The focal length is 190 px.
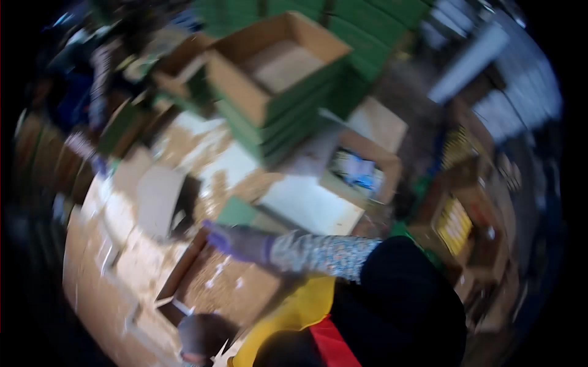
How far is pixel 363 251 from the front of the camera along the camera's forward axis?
311mm

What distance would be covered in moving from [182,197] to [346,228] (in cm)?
61.6

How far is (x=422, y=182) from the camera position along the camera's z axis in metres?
1.26

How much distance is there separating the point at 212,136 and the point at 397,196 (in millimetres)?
1369

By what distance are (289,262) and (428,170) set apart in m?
1.63

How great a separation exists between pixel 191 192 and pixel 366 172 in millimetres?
659

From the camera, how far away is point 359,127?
76.1cm

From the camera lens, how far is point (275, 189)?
2.237 feet

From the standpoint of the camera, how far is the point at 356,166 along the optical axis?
0.66 meters

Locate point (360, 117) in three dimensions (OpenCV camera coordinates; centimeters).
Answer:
(31.9, -26.8, 75.9)

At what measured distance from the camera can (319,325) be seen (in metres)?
0.19

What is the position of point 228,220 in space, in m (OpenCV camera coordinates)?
(-0.171, 0.121, 0.509)

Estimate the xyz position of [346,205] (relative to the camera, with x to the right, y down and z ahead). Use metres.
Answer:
(0.213, 0.102, 0.666)

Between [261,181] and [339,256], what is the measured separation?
1.427ft

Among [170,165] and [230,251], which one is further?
[170,165]

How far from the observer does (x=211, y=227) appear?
356 millimetres

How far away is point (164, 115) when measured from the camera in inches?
26.69

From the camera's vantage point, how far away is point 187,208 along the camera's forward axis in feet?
2.05

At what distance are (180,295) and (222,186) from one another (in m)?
0.42
